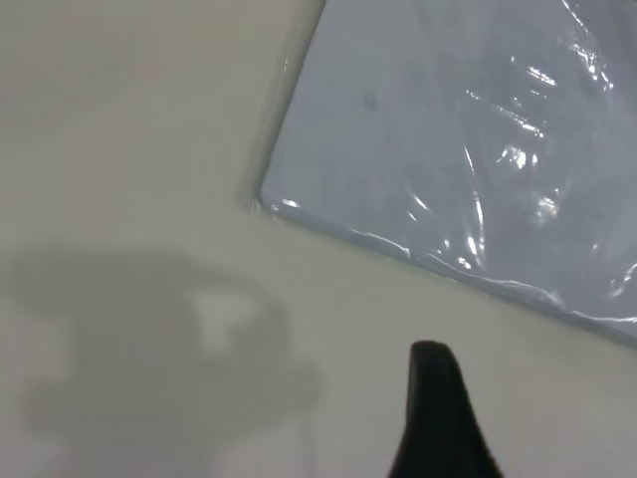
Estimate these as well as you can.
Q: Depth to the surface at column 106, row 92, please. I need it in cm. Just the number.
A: 33.8
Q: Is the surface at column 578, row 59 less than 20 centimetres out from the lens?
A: No
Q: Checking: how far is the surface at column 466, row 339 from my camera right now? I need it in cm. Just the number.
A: 38.7
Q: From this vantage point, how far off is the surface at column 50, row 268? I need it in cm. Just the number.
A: 32.3
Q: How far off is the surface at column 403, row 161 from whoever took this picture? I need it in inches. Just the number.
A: 15.1
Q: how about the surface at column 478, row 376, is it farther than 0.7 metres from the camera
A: No
